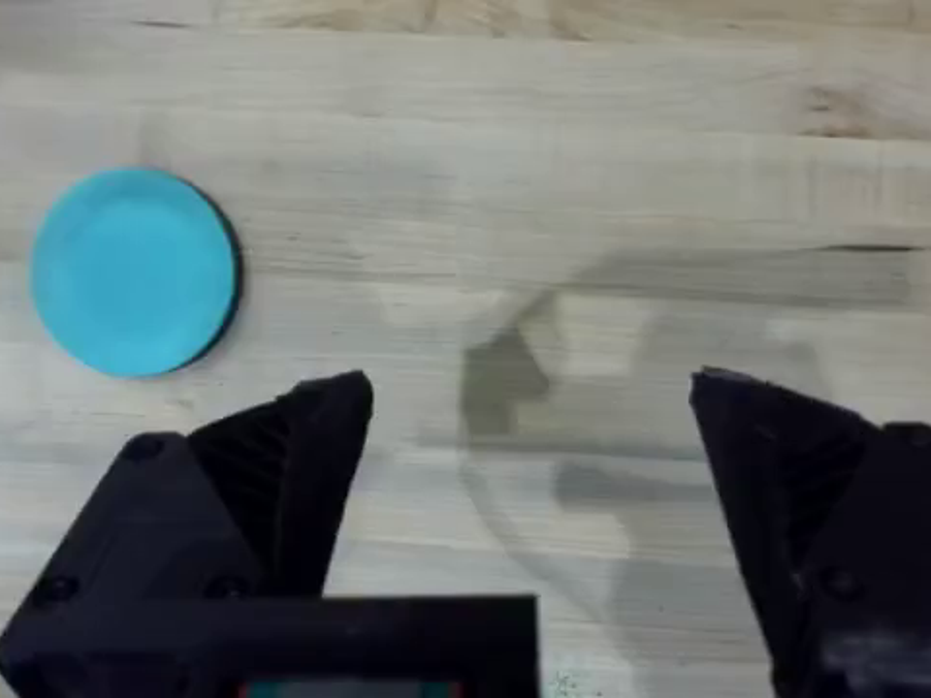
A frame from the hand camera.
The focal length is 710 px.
Find the true width of the turquoise plate. Use m.
=> 0.120 m
what depth is the turquoise plate at
Use m.
=> 0.394 m
